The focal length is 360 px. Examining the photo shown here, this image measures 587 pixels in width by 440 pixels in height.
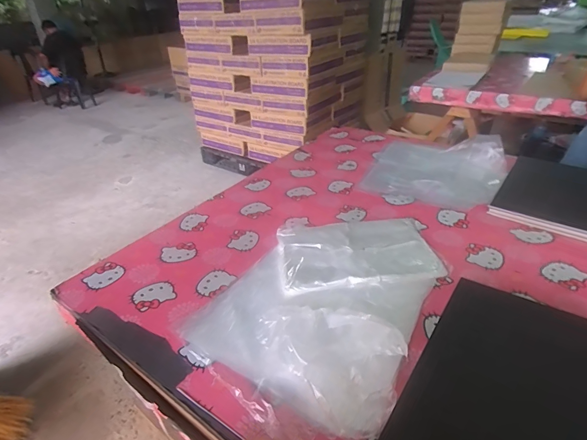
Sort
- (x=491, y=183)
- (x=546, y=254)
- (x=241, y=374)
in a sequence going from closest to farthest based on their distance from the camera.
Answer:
(x=241, y=374)
(x=546, y=254)
(x=491, y=183)

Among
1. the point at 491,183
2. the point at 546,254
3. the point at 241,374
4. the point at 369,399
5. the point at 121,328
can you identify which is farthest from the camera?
the point at 491,183

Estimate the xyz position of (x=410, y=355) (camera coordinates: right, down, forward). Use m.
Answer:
(0.187, 0.218, 0.576)

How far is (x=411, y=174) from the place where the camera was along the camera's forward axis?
1.143 meters

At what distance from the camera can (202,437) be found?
1.653 ft

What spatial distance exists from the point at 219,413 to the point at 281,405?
9.1 centimetres

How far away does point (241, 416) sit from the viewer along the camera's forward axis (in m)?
0.495

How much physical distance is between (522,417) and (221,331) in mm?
439

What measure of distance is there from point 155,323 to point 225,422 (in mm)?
241

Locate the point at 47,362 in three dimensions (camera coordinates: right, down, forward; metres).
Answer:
(-1.178, 0.683, 1.627)

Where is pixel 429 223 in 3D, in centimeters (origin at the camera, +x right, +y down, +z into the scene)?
(34.0, 0.9, 91.7)

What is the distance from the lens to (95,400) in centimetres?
144.0

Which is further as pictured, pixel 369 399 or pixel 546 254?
pixel 546 254

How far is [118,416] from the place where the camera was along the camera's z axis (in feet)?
4.575

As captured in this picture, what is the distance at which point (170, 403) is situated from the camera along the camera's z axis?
524 mm

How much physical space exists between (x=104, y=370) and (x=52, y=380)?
0.225 metres

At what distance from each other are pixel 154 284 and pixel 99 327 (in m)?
0.130

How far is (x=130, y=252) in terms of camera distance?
84.4 centimetres

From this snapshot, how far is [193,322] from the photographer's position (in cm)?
64.3

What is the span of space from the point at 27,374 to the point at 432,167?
76.27 inches

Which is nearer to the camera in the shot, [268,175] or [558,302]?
[558,302]

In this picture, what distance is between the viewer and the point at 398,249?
805 mm

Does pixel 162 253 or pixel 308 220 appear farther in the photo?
pixel 308 220
